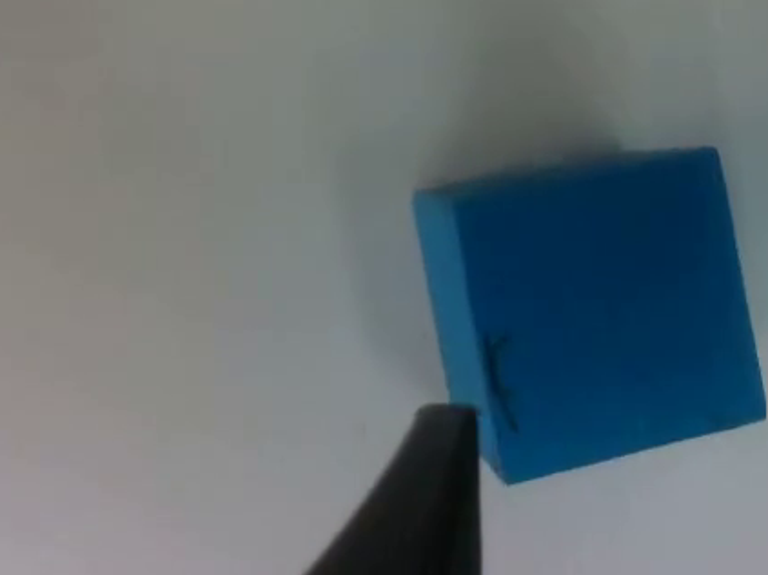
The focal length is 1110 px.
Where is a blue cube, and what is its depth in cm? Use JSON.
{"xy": [585, 309], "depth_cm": 18.8}
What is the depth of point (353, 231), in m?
0.230
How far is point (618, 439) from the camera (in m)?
0.188
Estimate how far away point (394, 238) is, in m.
0.232
